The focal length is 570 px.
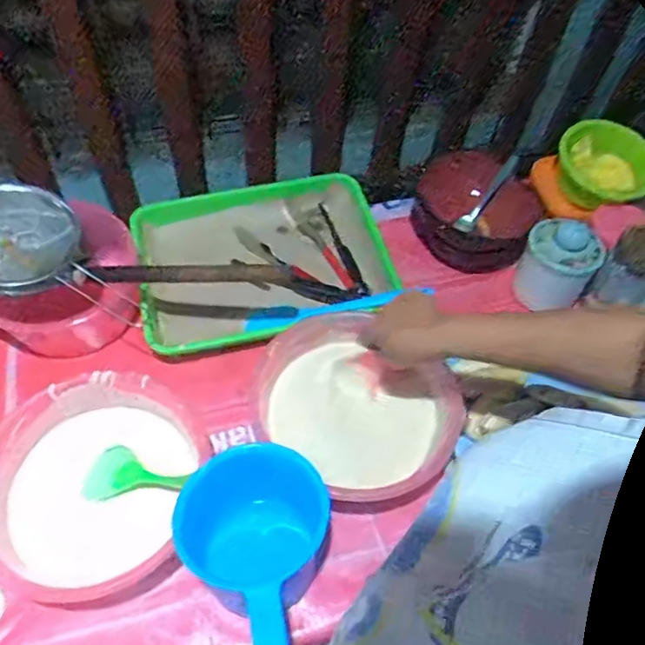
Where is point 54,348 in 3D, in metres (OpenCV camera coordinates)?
(-0.362, 0.035, 0.771)

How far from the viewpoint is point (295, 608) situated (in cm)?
59.1

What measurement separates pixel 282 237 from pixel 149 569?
51.2 centimetres

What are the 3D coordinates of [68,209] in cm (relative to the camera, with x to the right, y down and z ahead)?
(-33.5, -14.9, 75.2)

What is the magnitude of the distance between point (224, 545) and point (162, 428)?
210mm

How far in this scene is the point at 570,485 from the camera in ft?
0.951

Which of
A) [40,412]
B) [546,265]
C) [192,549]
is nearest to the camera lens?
[192,549]

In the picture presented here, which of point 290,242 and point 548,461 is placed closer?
point 548,461

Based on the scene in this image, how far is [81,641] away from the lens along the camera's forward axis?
0.568 meters

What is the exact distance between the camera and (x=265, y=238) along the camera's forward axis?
90.8cm

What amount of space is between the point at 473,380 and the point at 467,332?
0.221m

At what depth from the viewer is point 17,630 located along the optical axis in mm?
571

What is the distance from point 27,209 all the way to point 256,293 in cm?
31.3

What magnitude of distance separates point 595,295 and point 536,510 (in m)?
0.576

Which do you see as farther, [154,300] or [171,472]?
[154,300]

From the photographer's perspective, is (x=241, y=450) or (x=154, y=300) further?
(x=154, y=300)

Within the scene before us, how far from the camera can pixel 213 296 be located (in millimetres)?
805

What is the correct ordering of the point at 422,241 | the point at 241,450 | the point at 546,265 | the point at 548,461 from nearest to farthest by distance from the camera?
the point at 548,461 < the point at 241,450 < the point at 546,265 < the point at 422,241

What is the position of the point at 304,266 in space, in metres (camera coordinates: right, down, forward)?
(-0.029, -0.091, 0.924)

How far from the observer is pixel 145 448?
0.677 m

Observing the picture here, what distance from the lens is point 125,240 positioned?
2.735ft

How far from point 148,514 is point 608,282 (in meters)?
0.649

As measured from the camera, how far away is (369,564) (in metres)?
0.606
